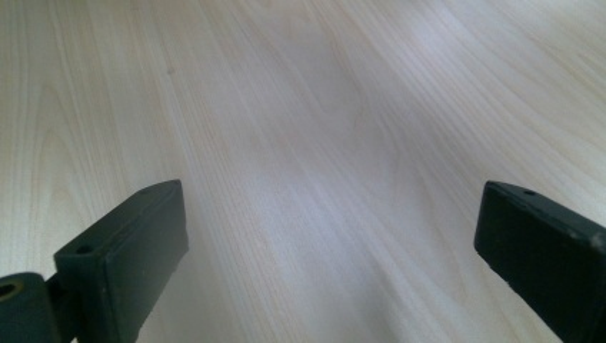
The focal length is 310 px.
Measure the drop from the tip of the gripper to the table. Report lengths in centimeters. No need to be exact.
6 centimeters
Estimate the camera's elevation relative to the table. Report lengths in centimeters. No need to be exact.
16 centimeters
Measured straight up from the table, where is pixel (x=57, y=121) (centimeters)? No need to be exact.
0 centimeters
